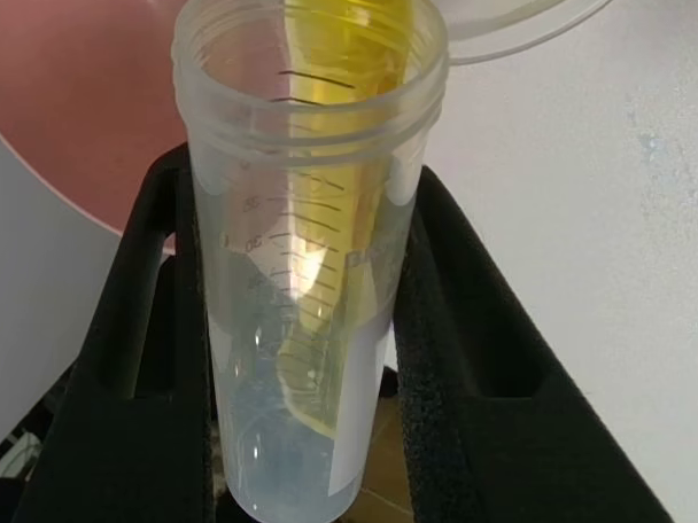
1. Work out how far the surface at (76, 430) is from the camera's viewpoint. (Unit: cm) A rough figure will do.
7 cm
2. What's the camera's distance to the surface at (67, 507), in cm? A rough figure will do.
7 cm
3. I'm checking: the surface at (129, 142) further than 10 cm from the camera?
yes
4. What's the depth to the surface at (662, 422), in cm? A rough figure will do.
32 cm
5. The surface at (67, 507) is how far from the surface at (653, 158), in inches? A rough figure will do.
9 in
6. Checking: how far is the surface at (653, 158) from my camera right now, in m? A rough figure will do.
0.24 m
